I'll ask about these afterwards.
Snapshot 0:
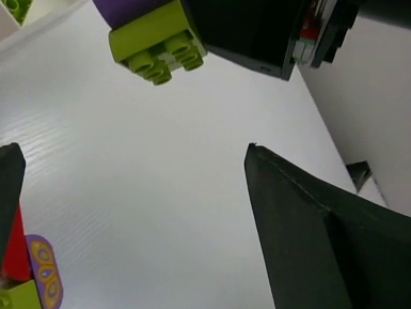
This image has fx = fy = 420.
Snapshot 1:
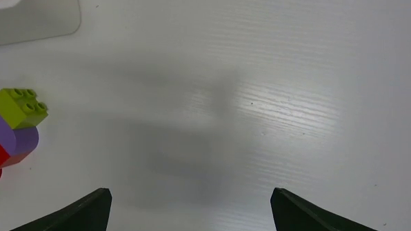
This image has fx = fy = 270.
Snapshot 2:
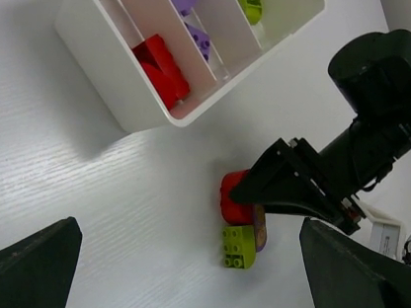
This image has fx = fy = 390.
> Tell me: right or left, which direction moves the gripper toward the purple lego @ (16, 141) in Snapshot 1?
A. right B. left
B
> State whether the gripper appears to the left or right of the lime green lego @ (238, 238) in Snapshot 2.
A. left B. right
A
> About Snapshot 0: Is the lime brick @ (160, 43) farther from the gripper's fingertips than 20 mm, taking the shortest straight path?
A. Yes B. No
A
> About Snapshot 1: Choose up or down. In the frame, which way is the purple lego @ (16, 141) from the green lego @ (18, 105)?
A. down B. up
A
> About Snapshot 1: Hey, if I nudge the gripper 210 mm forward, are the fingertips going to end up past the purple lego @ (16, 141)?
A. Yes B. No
A
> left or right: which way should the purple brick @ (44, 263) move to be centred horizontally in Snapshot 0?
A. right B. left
A
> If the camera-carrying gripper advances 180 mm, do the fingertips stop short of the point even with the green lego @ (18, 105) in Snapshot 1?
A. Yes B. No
B
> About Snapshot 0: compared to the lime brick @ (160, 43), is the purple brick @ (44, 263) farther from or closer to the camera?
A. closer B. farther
B
